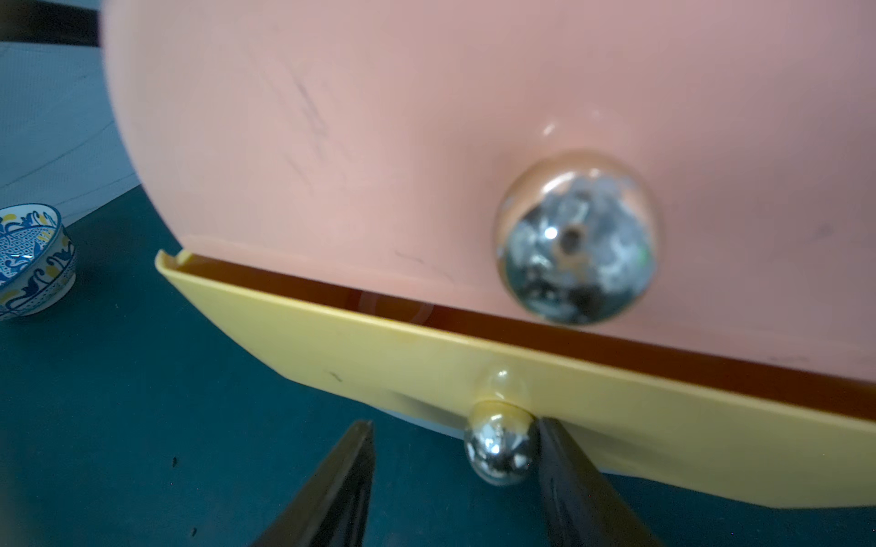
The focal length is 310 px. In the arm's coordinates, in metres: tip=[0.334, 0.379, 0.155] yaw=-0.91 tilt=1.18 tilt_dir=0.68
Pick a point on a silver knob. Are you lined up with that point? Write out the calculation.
Silver knob: at (500, 439)
Where the gripper would land, going straight down: (458, 446)
Error right in the picture ≈ 0.011 m
Error up in the picture ≈ -0.002 m
Picture right, in the arm's axes = (cos(yaw), sin(yaw)) = (cos(-0.91), sin(-0.91)) = (0.614, -0.790)
Picture up, in the arm's axes = (-sin(yaw), cos(yaw)) = (0.790, 0.614)
Move = error right · picture right + error up · picture up = 0.011 · (0.614, -0.790) + (-0.002) · (0.790, 0.614) = (0.005, -0.010) m
New position = tip + move = (0.334, 0.379) + (0.005, -0.010) = (0.339, 0.369) m
Distance to move = √(0.005² + (-0.010)²) = 0.011 m
Lined up (within 0.02 m)? 0.011 < 0.02, so yes
